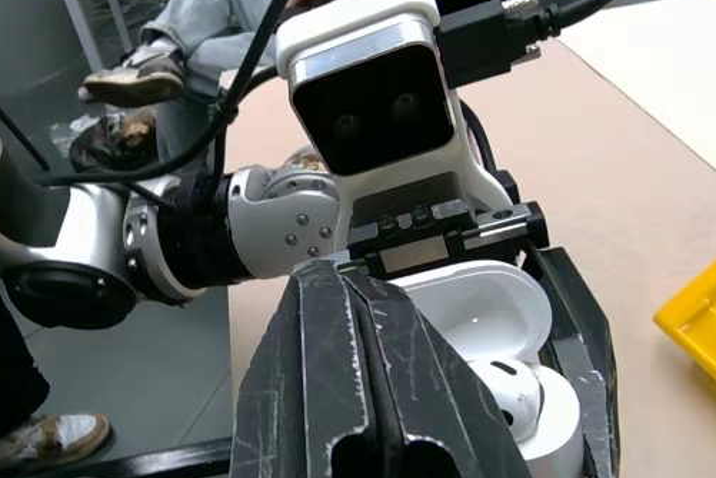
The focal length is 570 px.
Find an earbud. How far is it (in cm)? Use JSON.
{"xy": [512, 382], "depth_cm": 10.8}
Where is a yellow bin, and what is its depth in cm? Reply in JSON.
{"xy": [715, 318], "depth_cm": 27.7}
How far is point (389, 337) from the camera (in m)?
0.072
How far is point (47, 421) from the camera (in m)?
1.022
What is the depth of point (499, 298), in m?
0.132
